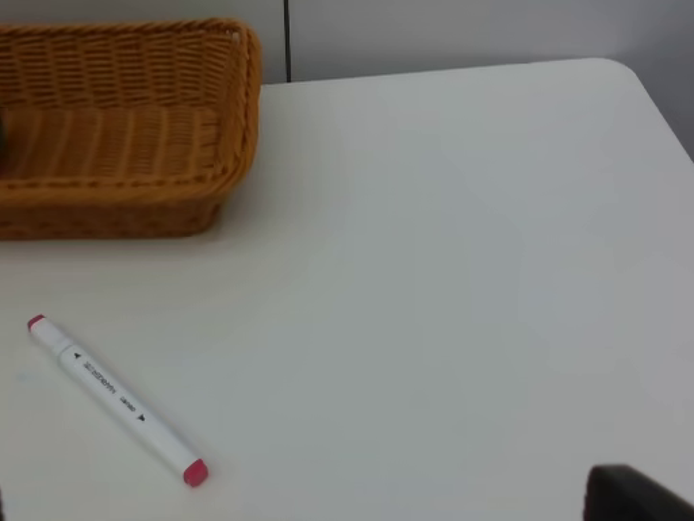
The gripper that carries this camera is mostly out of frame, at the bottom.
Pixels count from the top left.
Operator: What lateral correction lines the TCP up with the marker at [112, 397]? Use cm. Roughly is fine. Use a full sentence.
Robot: The sideways correction needed to align the end effector with the marker at [112, 397] is 9 centimeters to the left.
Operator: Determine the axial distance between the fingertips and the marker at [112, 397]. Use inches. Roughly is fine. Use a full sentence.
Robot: The gripper's remaining advance to be level with the marker at [112, 397] is 11 inches.
